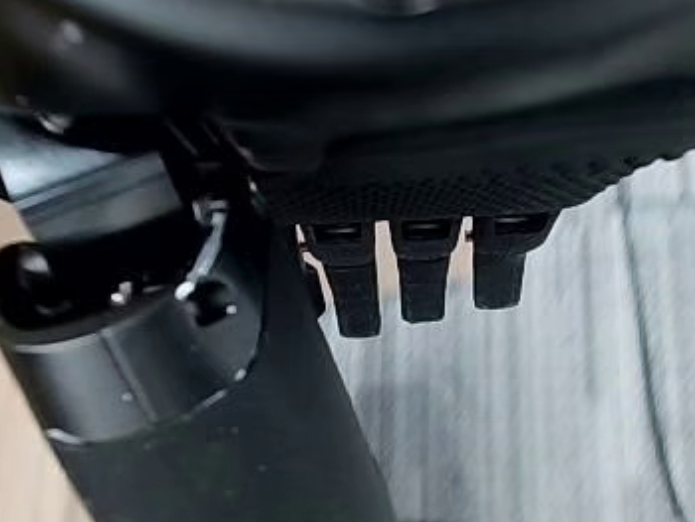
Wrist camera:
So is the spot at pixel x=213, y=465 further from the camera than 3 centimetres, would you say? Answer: yes
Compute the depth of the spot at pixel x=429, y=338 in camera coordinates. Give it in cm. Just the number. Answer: 61.8
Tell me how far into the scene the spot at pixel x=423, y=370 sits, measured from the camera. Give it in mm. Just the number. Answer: 606
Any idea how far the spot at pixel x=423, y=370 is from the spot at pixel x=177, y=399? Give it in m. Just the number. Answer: 0.560
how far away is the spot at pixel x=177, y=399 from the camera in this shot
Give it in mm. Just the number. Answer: 63
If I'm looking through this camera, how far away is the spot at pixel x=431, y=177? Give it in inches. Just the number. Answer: 2.6
